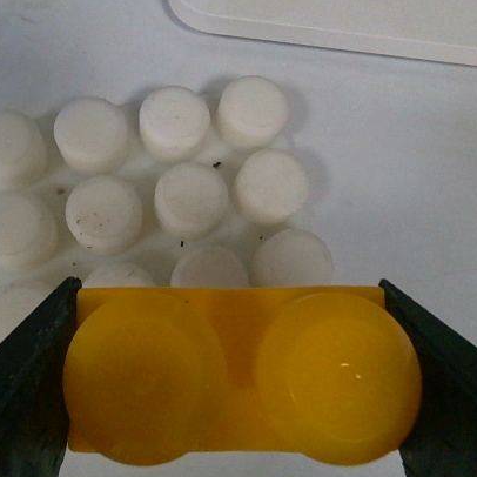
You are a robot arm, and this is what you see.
Prompt: Would the glossy yellow block make it through a 1.4 cm-wide passage? (Y/N)
Response: N

Prompt: How long is the glossy yellow block, measured along its longest visible side? Tell me briefly.
Response: Somewhere around 5.5 cm.

Prompt: Estimate depth: the glossy yellow block. Tell me briefly.
Response: 6.9 cm.

